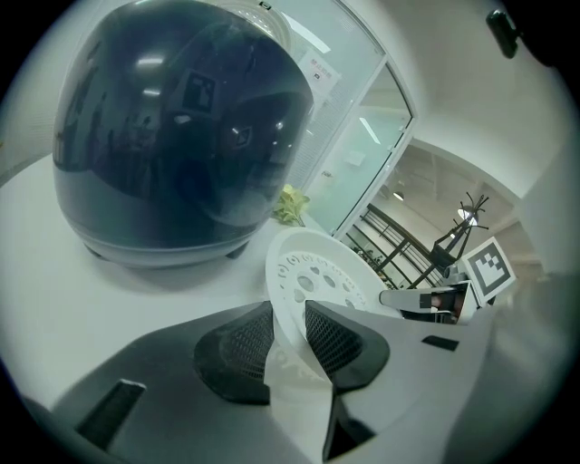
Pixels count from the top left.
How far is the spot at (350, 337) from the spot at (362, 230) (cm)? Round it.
Straight line: 221cm.
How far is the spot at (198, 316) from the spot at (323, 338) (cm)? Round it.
Straight line: 12cm.
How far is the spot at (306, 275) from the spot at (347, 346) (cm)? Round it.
Straight line: 12cm.
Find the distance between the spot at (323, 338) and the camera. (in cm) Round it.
It's roughly 8cm from the lens.
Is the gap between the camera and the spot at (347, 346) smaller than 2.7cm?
Nope
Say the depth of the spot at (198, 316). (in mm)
About 110mm.
